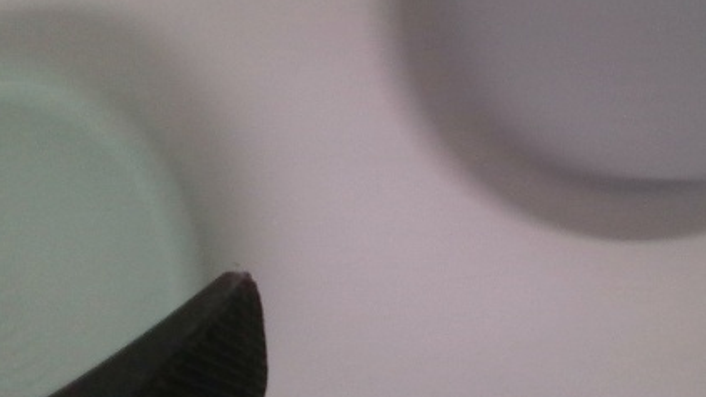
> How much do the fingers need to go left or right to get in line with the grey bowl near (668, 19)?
7.2 cm right
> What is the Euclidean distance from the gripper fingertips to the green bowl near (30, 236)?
24.7 cm
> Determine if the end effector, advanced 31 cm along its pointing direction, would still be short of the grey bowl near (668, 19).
nope
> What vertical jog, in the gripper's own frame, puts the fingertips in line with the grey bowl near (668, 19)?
1.5 cm up
